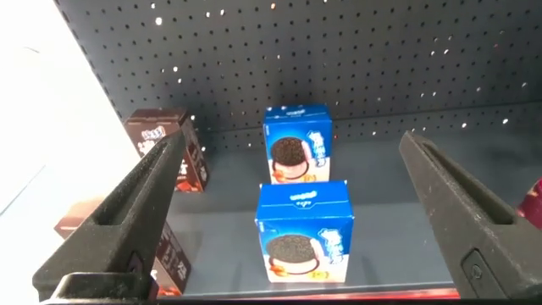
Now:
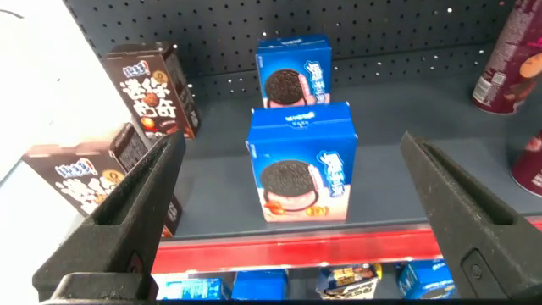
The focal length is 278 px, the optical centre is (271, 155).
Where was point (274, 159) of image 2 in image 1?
[280, 233]
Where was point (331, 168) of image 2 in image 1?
[331, 242]
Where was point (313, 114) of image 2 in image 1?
[315, 193]
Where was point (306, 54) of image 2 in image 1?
[308, 125]
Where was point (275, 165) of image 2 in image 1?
[280, 238]
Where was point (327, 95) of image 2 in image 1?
[327, 159]
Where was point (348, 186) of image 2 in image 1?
[347, 255]
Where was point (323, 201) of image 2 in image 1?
[323, 267]
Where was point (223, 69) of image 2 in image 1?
[231, 126]
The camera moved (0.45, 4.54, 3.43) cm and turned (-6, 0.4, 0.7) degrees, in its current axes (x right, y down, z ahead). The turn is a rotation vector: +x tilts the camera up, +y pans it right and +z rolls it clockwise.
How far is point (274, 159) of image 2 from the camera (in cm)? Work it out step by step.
Match in image 1: (280, 233)
Lens distortion: small
Without the rotation = (280, 233) rotated by (6, -0.4, -0.7) degrees = (279, 202)
Parallax in y = 202 − 159 = 43 px
Pixels from centre = 202 − 155 = 47 px
Depth = (focal length × move down − pixels from centre × move ahead) ÷ parallax = (278 × 4.54 − 47 × 3.43) ÷ 43 = (1262.12 − 161.21) ÷ 43 = 1100.91 ÷ 43 = 25.6 cm
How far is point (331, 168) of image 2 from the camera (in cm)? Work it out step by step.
Match in image 1: (331, 242)
Lens distortion: small
Without the rotation = (331, 242) rotated by (6, -0.4, -0.7) degrees = (328, 210)
Parallax in y = 210 − 168 = 42 px
Pixels from centre = 210 − 155 = 55 px
Depth = (focal length × move down − pixels from centre × move ahead) ÷ parallax = (278 × 4.54 − 55 × 3.43) ÷ 42 = (1262.12 − 188.65) ÷ 42 = 1073.47 ÷ 42 = 25.6 cm
